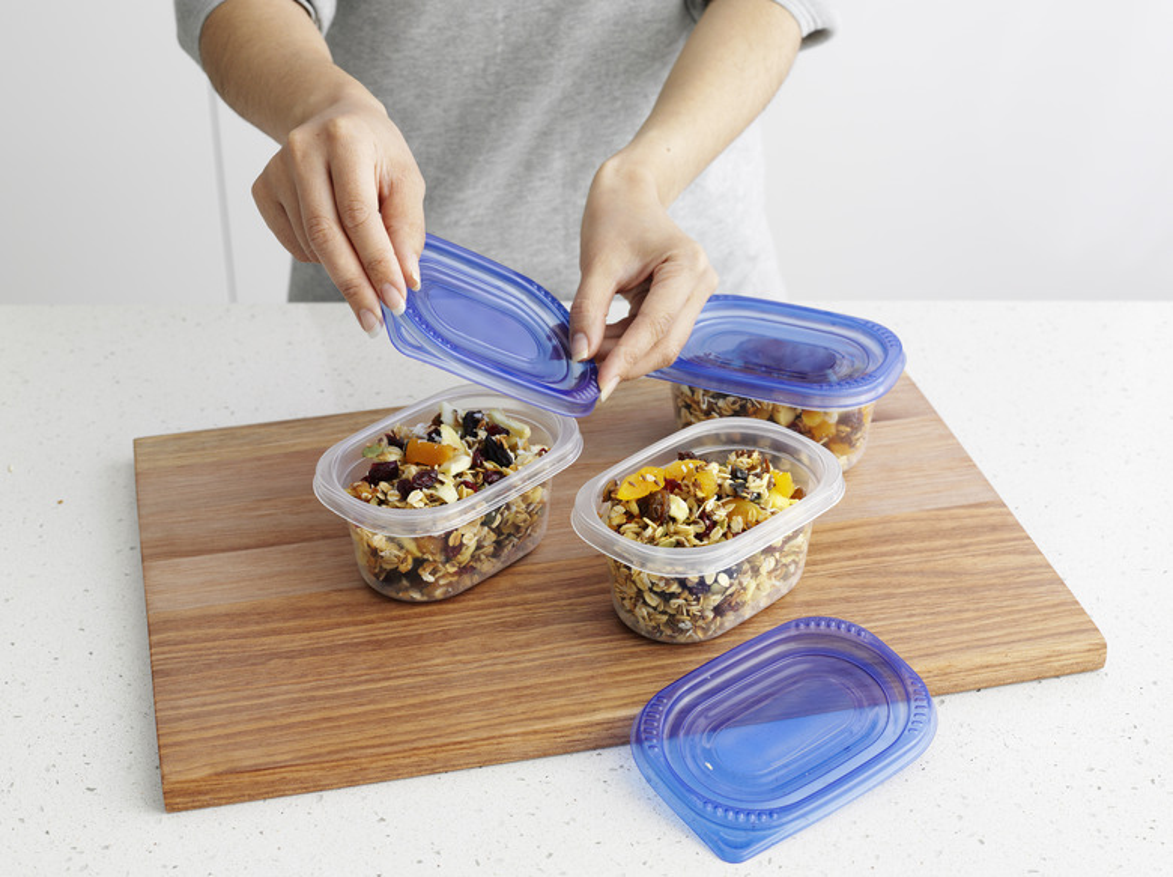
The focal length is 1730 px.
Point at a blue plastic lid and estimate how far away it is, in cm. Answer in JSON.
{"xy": [782, 733], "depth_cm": 78.2}
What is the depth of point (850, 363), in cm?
94.6
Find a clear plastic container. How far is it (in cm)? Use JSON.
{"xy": [447, 527], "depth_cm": 82.9}
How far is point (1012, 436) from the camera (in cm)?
99.6
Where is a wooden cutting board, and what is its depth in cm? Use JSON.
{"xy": [533, 625], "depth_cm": 84.4}
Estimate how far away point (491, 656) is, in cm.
82.5
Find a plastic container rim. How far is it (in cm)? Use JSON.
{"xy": [721, 549], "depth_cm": 80.1}
